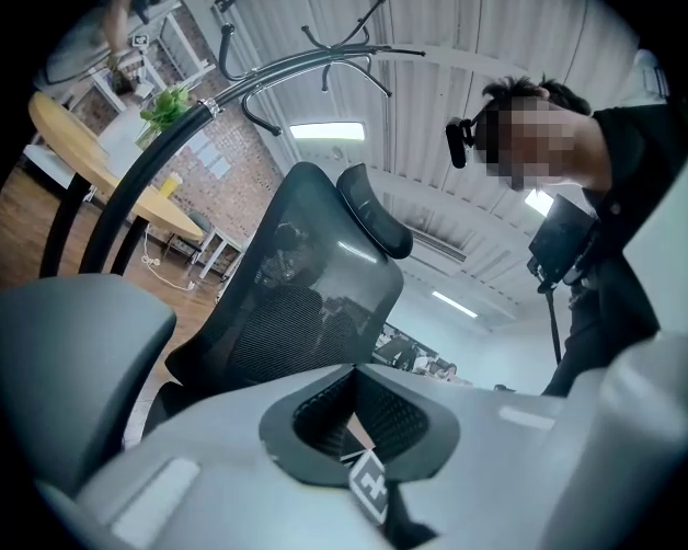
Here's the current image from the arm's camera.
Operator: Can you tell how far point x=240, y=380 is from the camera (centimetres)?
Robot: about 24.1 cm
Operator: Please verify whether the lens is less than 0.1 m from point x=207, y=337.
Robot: no
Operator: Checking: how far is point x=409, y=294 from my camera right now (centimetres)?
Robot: about 436.6 cm
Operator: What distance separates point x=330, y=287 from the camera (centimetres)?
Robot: about 38.4 cm
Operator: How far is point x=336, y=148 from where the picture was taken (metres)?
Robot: about 1.823 m
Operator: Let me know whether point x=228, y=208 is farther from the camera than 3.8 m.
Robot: no
